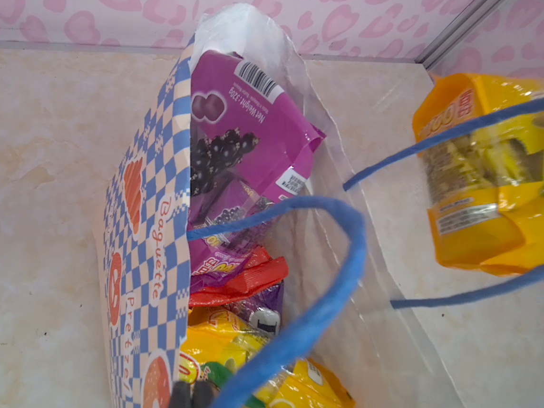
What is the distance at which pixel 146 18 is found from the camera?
523mm

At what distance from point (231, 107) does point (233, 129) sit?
0.58 inches

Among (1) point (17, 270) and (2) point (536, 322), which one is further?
(2) point (536, 322)

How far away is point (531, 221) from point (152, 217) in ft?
0.843

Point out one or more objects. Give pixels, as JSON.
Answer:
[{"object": "blue cord handle", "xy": [341, 281]}]

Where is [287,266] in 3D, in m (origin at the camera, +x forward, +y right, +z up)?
(0.307, 0.011, -0.054)

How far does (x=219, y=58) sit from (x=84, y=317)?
0.307m

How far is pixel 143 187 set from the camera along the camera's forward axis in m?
0.199

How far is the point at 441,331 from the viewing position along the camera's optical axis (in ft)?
1.864

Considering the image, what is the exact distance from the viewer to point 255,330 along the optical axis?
0.279 m

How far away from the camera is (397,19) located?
0.770m

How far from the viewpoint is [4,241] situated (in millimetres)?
323

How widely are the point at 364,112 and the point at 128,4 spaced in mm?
484

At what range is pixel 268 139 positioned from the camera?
0.232 m

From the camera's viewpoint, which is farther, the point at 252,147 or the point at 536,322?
the point at 536,322

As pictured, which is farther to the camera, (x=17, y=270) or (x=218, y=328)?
(x=17, y=270)

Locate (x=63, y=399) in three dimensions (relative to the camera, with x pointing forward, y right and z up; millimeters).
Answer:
(295, -224, -200)

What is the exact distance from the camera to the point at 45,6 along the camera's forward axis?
17.13 inches
